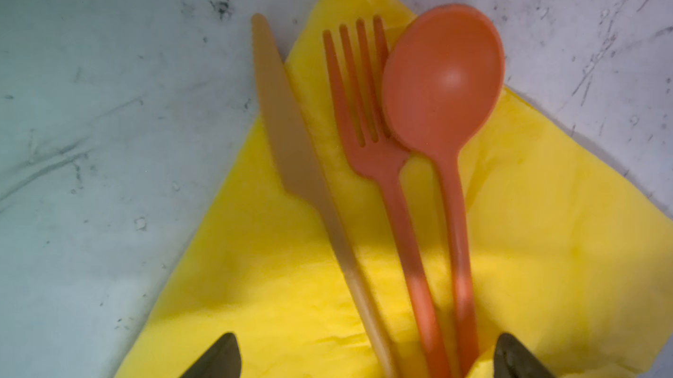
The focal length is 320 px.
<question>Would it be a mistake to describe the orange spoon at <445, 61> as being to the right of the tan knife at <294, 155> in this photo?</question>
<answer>no</answer>
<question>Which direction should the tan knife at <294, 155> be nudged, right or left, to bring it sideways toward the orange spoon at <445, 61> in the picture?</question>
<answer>right</answer>
